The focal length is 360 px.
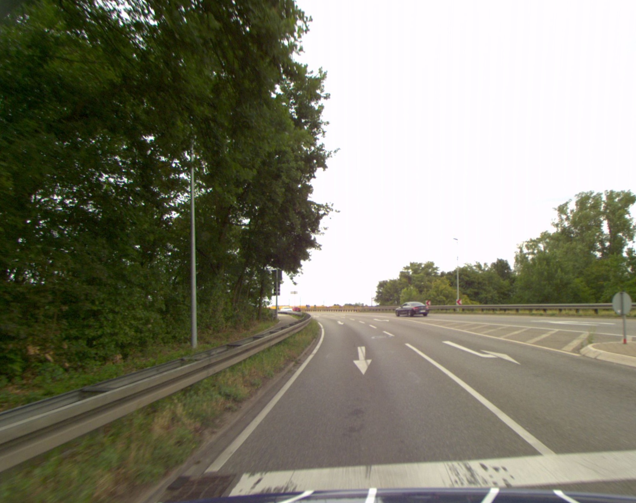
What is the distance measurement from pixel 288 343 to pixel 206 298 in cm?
615

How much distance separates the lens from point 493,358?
27.5 feet

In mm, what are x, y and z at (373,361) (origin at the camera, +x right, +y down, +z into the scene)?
(1590, 3031, 9522)

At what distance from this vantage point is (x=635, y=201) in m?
58.9

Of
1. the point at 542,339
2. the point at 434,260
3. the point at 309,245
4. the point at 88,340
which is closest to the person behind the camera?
the point at 88,340

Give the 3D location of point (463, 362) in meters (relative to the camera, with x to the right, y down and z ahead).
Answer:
(3.67, 2.73, 8.27)

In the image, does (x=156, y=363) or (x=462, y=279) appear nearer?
(x=156, y=363)

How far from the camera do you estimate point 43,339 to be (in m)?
7.83

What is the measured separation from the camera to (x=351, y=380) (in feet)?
24.2

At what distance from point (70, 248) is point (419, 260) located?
2379 inches

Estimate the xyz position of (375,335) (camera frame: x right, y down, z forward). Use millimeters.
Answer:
(2836, 4032, 16759)

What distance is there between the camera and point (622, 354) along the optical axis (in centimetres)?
701

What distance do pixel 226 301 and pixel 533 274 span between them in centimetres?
5933

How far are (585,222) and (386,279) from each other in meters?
39.5

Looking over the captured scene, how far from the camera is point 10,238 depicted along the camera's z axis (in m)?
7.96

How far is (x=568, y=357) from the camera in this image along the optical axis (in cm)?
790

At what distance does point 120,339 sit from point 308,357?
16.5ft

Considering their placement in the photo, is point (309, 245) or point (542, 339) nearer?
point (542, 339)

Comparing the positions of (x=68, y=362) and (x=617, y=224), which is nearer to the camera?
(x=68, y=362)

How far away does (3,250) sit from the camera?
7.50 metres

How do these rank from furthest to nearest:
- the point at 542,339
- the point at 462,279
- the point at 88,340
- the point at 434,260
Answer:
the point at 434,260, the point at 462,279, the point at 542,339, the point at 88,340

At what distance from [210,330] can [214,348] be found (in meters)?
3.82

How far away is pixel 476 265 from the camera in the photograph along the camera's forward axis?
66.9m
